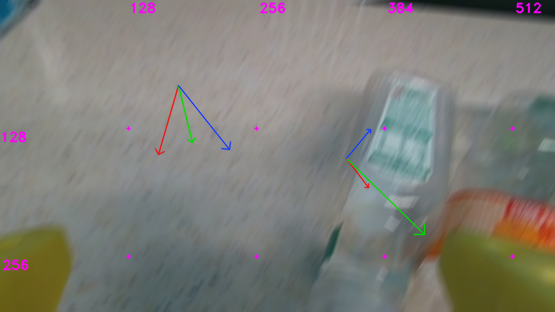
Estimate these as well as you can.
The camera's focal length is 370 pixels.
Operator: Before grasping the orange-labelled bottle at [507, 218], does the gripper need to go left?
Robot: no
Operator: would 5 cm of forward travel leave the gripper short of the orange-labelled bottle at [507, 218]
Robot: yes
